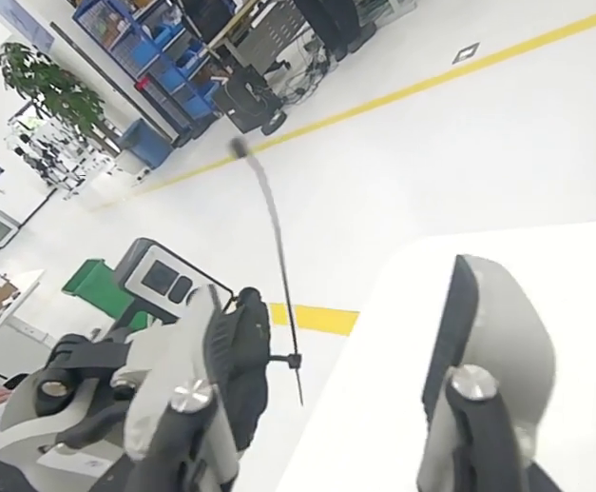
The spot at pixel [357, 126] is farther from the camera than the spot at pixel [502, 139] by 3.1 feet.
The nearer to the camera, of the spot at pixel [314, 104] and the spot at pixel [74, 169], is the spot at pixel [314, 104].
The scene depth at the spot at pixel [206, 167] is 13.5 feet.
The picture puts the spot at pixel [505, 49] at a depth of 7.1 feet.
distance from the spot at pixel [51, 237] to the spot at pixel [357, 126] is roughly 15.0 feet
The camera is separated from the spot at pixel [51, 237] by 18.3 feet.
